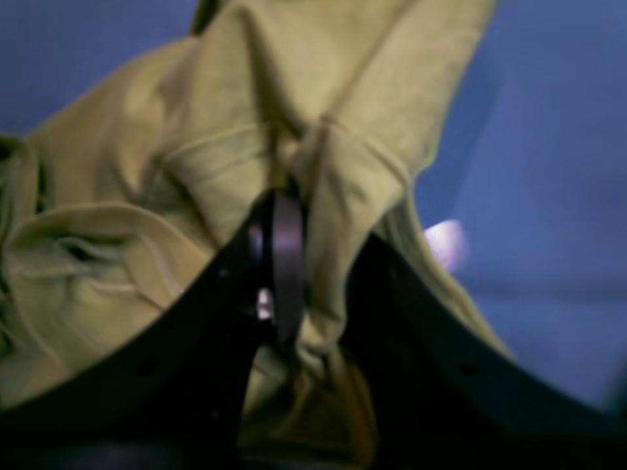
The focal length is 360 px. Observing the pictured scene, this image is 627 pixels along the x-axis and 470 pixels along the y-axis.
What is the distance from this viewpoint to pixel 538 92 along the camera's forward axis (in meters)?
0.13

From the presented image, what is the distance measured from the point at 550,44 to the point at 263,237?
0.12m

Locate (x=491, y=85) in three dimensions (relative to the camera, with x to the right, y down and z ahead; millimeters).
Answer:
(65, -55, 132)

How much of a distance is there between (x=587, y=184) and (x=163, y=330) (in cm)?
14.1

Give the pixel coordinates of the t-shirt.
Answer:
[107, 216]

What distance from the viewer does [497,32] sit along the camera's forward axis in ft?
0.42

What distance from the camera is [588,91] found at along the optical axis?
122 millimetres

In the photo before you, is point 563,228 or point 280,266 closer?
point 280,266

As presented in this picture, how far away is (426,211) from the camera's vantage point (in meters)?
0.14

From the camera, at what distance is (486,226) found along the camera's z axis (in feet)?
0.44

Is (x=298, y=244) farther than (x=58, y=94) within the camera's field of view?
No

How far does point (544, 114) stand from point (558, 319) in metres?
0.07

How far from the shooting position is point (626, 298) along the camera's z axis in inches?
4.86

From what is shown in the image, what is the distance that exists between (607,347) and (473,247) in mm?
56

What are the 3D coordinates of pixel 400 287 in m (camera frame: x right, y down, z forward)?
(0.018, 0.011, 0.076)

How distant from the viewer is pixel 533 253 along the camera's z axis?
5.16 inches

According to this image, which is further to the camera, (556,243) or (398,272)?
(556,243)

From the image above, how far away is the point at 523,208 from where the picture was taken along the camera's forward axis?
131 mm
